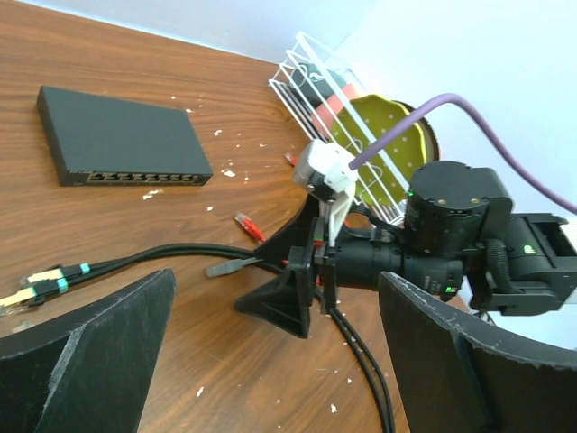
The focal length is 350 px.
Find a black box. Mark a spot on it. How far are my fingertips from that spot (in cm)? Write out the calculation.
Where the fingertips would meet: pixel (274, 277), depth ~ 14.8 cm
Black box: pixel (105, 140), depth ~ 34.5 cm
Ahead = object depth - fingertip depth = 34.5 - 14.8 = 19.7 cm
Right of the fingertips ~ -17.9 cm
Down from the fingertips ~ -10.3 cm
Straight-line distance = sqrt(ahead**2 + right**2 + down**2) = sqrt(19.7**2 + (-17.9)**2 + (-10.3)**2) = 28.5 cm
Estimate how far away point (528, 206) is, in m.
0.741
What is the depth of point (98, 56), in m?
0.437
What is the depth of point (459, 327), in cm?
8.5
